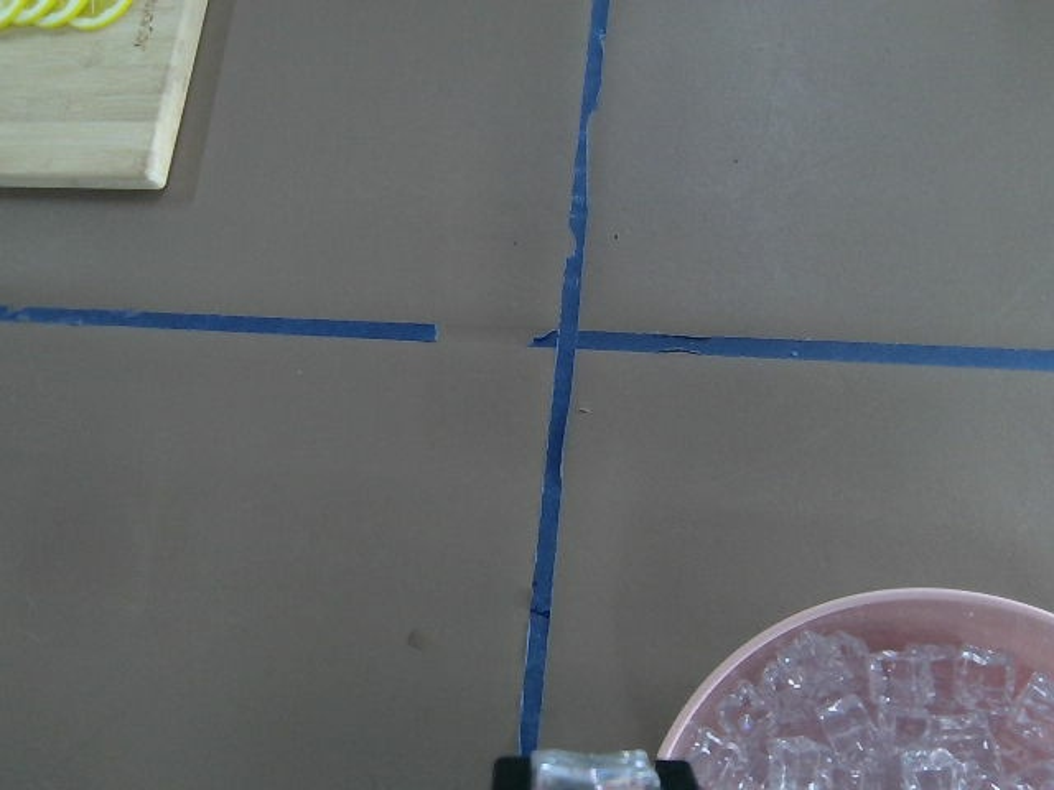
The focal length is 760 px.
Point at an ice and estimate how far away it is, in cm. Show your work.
Location: (799, 764)
Endpoints: (769, 762), (832, 762)
Size in the image = 832 - 769 = 63 px
Actual size ≈ 2.4 cm
Distance from the camera = focal length × actual size / size in the image = 760 × 2.4 / 63 = 29.0 cm
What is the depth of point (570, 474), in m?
0.386
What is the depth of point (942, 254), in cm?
37.6
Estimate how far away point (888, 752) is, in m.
0.297
